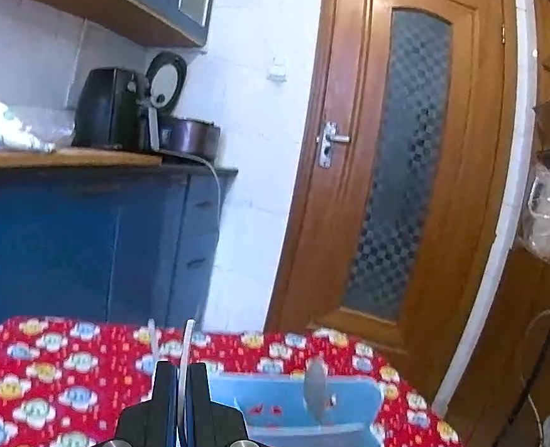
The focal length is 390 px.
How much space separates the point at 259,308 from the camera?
169.4 centimetres

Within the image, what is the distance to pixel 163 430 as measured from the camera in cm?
7.9

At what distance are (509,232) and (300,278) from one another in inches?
36.16

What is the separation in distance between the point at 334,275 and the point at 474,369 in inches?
28.29

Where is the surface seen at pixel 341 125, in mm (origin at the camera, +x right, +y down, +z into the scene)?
(275, -392, 1519)

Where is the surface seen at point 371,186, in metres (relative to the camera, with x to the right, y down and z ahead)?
(0.389, -0.152, 1.526)

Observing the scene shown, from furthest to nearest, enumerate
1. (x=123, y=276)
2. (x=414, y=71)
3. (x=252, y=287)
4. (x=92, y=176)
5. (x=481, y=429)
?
(x=252, y=287)
(x=414, y=71)
(x=481, y=429)
(x=123, y=276)
(x=92, y=176)

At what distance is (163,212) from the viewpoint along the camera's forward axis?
1162mm

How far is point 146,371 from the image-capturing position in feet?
1.361

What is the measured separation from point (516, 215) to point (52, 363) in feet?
5.264

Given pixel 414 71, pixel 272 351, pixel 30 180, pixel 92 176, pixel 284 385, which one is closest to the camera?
pixel 284 385

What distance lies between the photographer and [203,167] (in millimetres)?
1338

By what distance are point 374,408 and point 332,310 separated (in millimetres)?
1324

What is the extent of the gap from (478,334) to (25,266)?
5.179 ft

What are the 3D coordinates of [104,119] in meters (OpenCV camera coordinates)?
(-0.515, -0.340, 1.107)

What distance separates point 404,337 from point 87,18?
180.2 centimetres

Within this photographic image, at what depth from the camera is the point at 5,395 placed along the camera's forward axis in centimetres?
28.3

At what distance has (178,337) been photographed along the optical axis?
51.6 centimetres

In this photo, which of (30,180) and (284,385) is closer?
(284,385)

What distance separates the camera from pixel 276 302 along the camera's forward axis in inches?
64.95

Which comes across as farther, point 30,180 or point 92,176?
point 92,176

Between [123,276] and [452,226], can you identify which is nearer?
[123,276]

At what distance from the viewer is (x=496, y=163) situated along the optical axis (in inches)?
55.45
